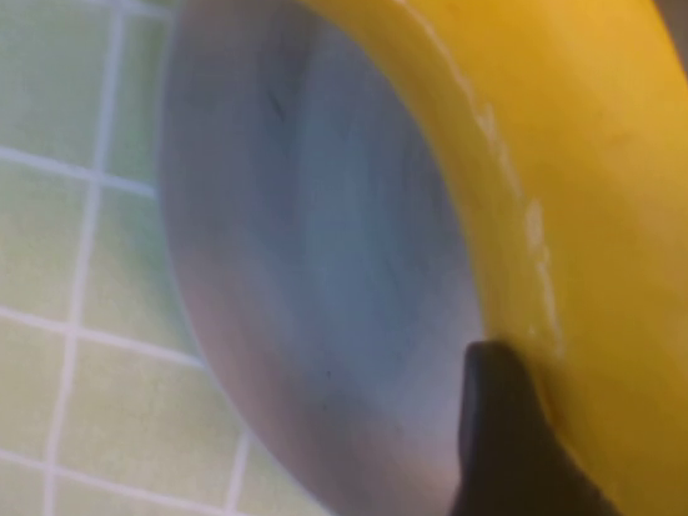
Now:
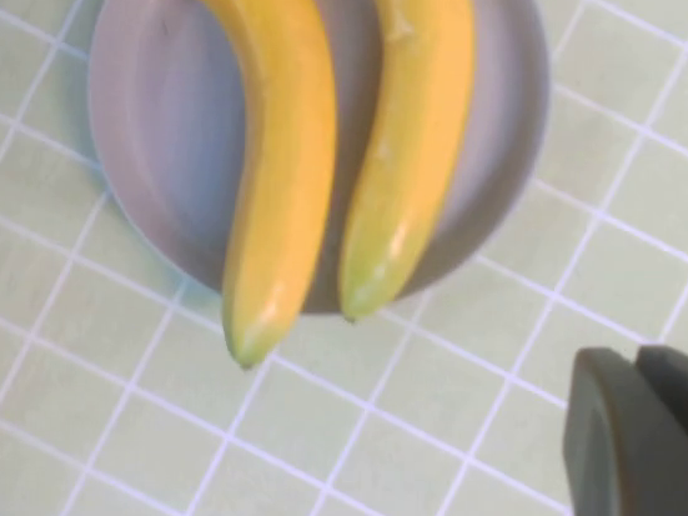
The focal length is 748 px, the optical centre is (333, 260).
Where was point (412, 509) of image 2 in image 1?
out of view
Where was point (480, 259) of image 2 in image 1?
out of view
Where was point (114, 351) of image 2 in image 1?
out of view
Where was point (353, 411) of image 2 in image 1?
out of view
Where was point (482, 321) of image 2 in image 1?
out of view
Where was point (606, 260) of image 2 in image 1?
out of view
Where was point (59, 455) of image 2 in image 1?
out of view
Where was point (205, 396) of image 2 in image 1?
out of view
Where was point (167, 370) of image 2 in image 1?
out of view
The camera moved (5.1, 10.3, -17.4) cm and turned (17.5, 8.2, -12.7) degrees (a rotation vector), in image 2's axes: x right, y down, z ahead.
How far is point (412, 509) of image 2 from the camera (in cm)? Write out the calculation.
In image 1: out of view, so can't triangulate
Depth ≈ 35.0 cm
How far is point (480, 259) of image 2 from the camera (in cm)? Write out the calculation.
In image 1: out of view, so can't triangulate
Depth ≈ 35.5 cm
